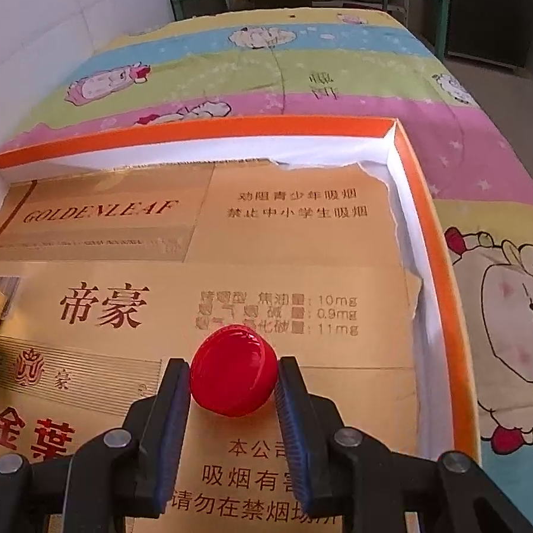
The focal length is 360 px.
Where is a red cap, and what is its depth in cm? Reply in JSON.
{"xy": [232, 374], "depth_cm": 10.6}
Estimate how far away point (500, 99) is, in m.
1.216
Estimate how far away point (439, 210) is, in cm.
18.2
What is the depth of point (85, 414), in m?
0.137
